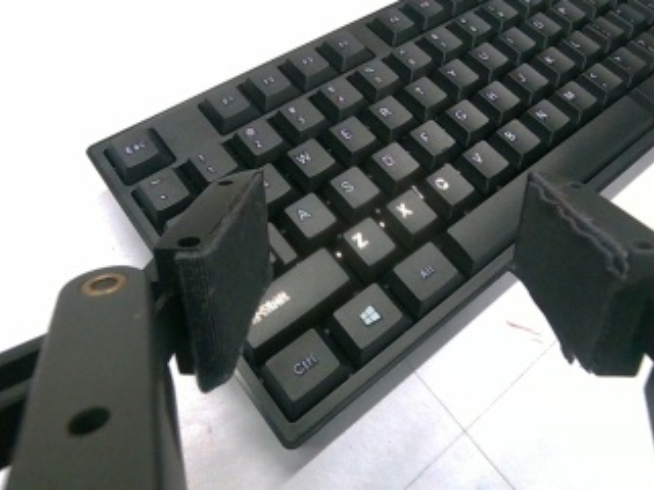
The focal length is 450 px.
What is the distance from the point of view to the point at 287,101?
17.8 centimetres

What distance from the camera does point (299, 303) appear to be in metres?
0.14

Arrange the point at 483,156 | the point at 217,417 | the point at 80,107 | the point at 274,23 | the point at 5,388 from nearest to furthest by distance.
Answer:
the point at 5,388, the point at 217,417, the point at 483,156, the point at 80,107, the point at 274,23

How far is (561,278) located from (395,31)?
145mm

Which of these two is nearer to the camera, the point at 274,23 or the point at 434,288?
the point at 434,288

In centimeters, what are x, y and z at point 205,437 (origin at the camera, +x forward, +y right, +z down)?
(13.3, -3.5, 5.7)

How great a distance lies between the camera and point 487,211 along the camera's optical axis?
0.15 m

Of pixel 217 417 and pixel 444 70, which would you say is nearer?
pixel 217 417

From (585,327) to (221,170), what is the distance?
0.12 meters

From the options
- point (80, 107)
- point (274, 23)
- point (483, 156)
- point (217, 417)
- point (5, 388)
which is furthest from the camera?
point (274, 23)

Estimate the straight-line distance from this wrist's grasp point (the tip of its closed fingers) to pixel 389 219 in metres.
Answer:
0.04

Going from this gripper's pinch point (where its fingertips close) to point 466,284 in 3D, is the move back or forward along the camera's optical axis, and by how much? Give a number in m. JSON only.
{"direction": "forward", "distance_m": 0.034}

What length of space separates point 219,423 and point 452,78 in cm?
15.4

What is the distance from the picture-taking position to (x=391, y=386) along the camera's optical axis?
139 mm

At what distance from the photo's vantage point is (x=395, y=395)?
0.453 feet

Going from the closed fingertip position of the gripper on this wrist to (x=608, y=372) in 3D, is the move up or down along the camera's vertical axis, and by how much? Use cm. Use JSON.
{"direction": "down", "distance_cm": 2.9}

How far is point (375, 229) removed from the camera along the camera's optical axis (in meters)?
0.15

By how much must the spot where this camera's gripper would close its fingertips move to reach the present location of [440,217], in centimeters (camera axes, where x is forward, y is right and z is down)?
(4.4, 2.5, -0.5)

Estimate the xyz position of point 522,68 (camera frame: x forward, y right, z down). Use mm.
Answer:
(182, 83, -75)

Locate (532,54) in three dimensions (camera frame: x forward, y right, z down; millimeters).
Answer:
(190, 92, -85)

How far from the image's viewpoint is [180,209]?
0.15 meters

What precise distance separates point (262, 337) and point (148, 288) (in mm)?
57

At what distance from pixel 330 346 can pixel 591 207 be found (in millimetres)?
80

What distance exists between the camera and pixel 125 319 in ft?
0.23

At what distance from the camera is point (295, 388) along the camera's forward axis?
12.3cm

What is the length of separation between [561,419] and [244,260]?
0.366ft

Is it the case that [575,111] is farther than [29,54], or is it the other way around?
[29,54]
